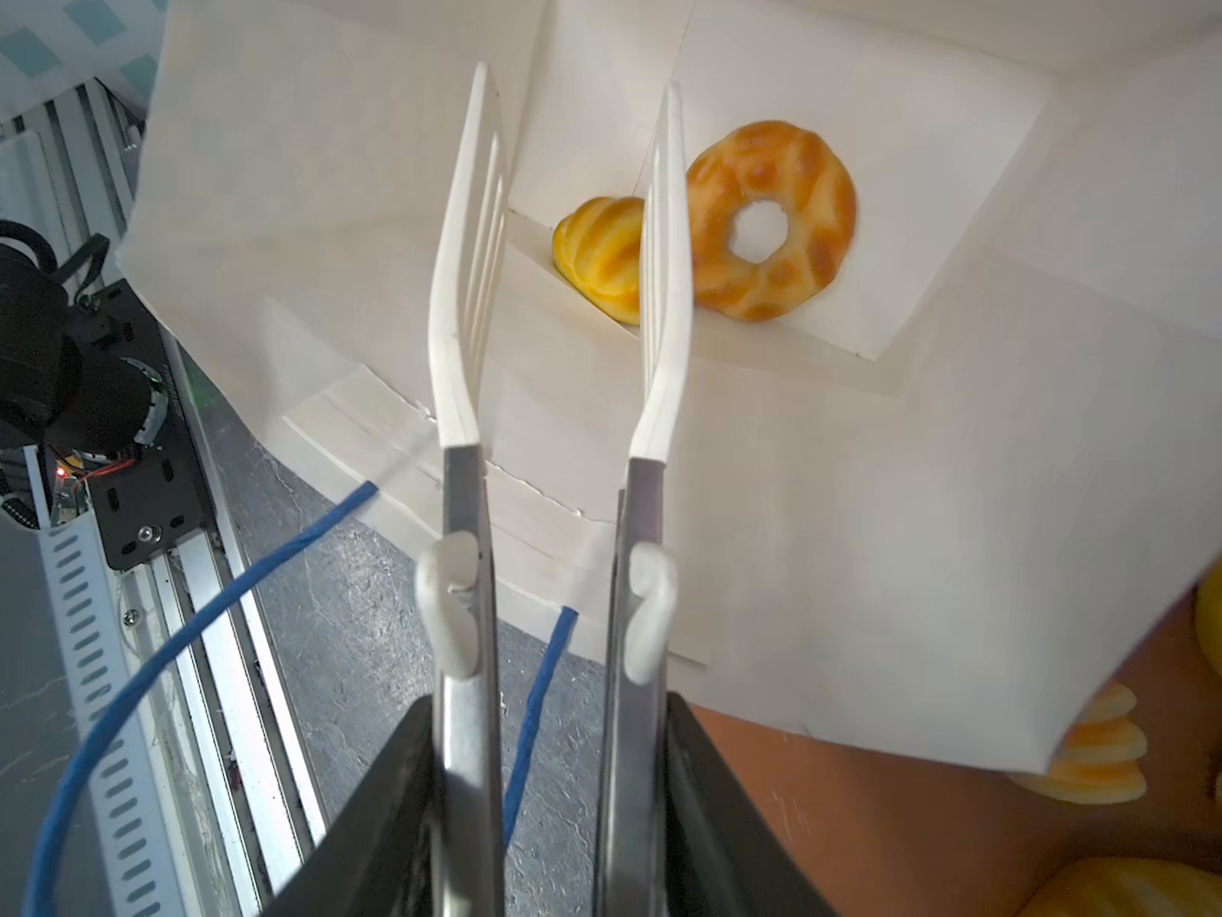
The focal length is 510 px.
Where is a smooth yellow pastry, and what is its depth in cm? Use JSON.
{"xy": [596, 237], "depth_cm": 29.7}
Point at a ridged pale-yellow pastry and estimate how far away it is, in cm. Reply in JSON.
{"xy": [1094, 775], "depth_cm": 23.3}
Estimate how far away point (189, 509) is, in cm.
34.4
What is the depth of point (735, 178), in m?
0.291
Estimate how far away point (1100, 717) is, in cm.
23.3
